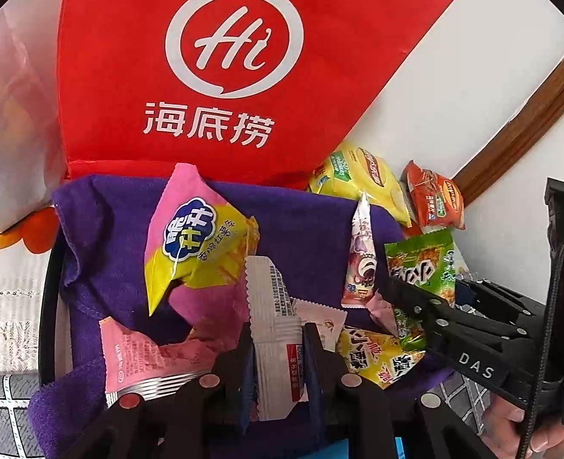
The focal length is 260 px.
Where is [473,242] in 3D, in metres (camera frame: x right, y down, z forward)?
(0.456, 0.014, 0.504)

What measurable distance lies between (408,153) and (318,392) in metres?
0.454

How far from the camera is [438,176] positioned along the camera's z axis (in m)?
0.452

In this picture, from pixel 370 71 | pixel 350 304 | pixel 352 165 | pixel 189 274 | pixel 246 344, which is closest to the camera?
pixel 246 344

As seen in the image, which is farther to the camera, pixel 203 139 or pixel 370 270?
pixel 370 270

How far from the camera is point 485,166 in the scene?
0.449 m

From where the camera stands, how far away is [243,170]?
21.6 cm

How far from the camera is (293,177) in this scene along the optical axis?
23.8 centimetres

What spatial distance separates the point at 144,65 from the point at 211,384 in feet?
0.559

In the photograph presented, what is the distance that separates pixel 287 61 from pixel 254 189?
0.373 feet

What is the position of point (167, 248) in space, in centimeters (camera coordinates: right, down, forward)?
(-6.4, 0.9, 13.7)

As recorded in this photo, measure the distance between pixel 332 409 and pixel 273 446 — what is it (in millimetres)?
82

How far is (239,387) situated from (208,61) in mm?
170

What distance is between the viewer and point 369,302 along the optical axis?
231 millimetres

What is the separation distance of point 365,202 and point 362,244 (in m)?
0.046

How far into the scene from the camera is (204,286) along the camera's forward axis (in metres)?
0.137

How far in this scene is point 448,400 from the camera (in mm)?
208

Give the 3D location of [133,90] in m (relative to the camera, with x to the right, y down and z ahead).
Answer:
(-0.093, -0.093, 0.132)

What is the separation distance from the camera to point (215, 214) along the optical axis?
143mm

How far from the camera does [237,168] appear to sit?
21.3 centimetres

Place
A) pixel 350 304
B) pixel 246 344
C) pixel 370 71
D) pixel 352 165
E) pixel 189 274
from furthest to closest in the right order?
pixel 352 165, pixel 350 304, pixel 370 71, pixel 189 274, pixel 246 344

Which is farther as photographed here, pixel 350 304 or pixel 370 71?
pixel 350 304
